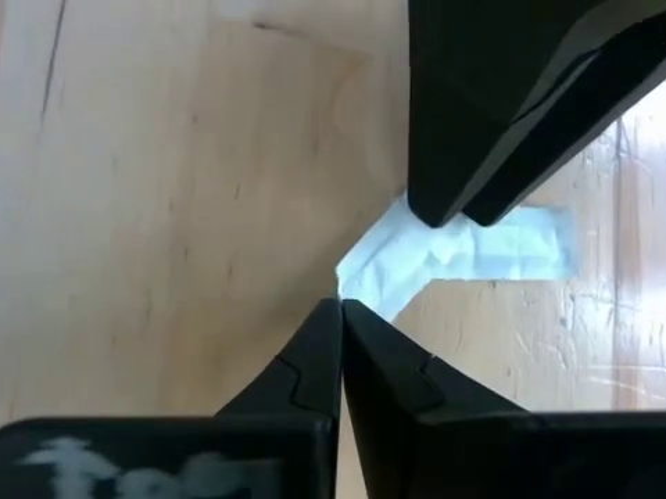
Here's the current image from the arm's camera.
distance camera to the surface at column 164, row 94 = 10.7 cm
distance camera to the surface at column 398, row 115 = 12.7 cm
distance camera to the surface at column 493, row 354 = 13.1 cm
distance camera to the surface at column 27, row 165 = 9.6 cm
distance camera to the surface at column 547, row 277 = 13.9 cm
